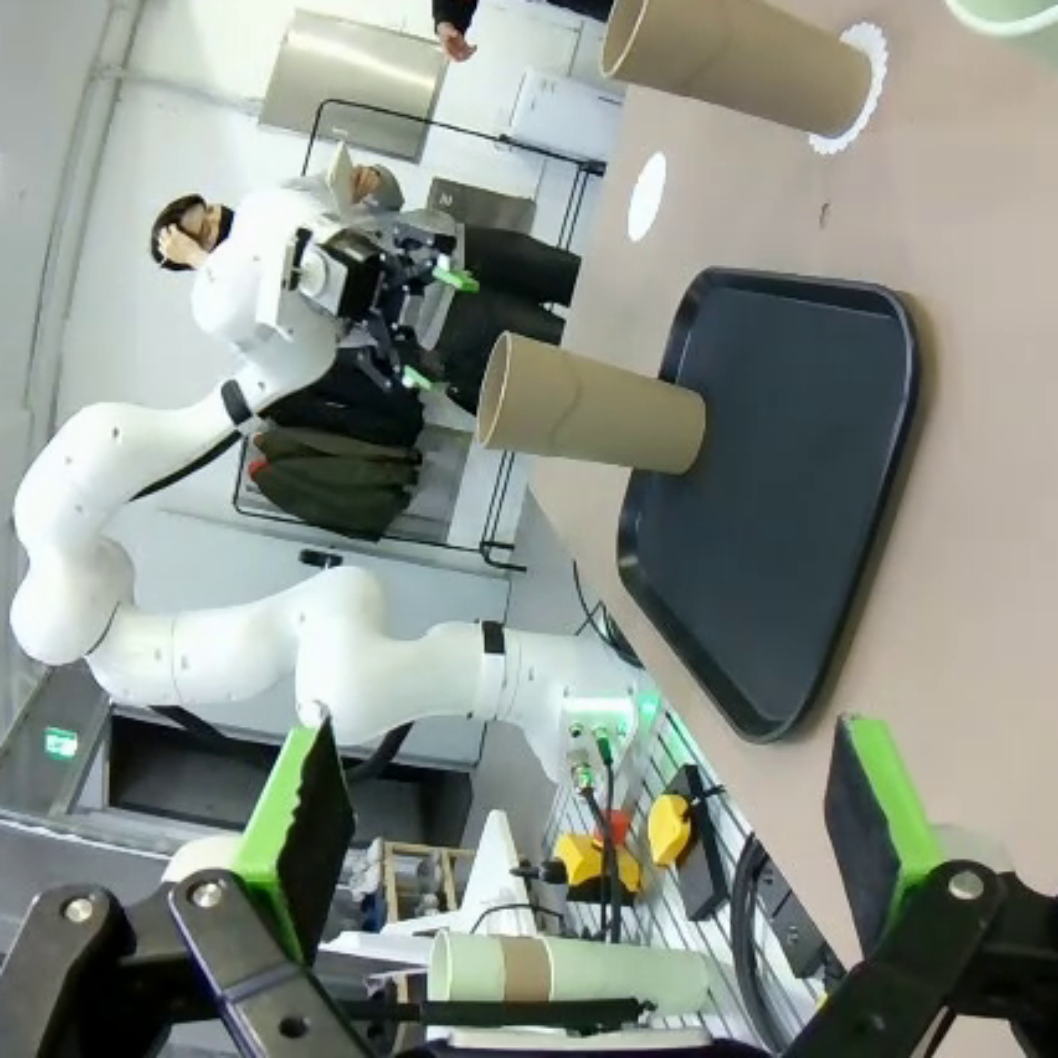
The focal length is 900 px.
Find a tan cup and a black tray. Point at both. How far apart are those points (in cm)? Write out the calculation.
Tan cup: at (555, 401), depth ~ 61.6 cm
Black tray: at (743, 550), depth ~ 57.2 cm
Gap in the image plane ~ 15.7 cm
Depth gap = 61.6 - 57.2 = 4.4 cm
Distance = sqrt(gap in the image plane**2 + depth gap**2) = sqrt(15.7**2 + 4.4**2) = 16.3 cm
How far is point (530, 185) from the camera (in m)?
4.336
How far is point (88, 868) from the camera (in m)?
3.094
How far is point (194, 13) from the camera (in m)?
3.589
